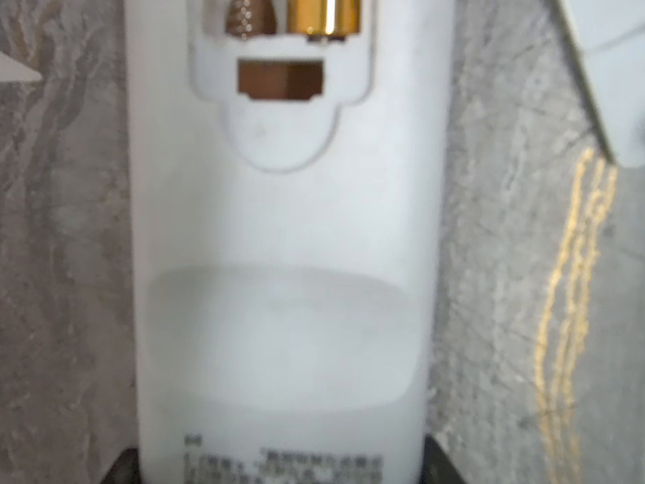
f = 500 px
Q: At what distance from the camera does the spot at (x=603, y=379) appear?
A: That's 9.7 cm.
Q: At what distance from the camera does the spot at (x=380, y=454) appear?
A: That's 8.3 cm.
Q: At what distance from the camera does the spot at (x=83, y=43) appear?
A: That's 8.6 cm.
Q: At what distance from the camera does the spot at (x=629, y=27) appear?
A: That's 8.0 cm.
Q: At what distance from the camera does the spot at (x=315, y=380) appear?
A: That's 7.9 cm.
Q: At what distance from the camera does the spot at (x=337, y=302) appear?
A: That's 7.5 cm.
